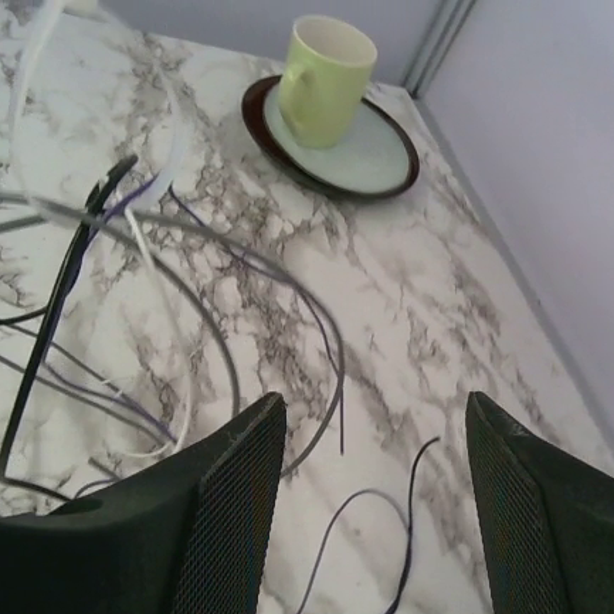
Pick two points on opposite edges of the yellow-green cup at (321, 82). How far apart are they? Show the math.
True size ≈ 8.0 cm
Opposite edges: (284, 74), (363, 92)
Apparent size = √((363 − 284)² + (92 − 74)²) = 81 px
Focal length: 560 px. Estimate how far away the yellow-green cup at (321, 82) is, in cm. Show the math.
Distance from the camera = focal length × true size / apparent size = 560 × 8.0 / 81 = 55.3 cm
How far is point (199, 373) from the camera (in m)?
0.40
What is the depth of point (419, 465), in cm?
43.3
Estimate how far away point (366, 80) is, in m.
0.54
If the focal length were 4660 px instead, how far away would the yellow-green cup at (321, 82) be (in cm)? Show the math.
Distance from the camera = focal length × true size / apparent size = 4660 × 8.0 / 81 = 460.2 cm
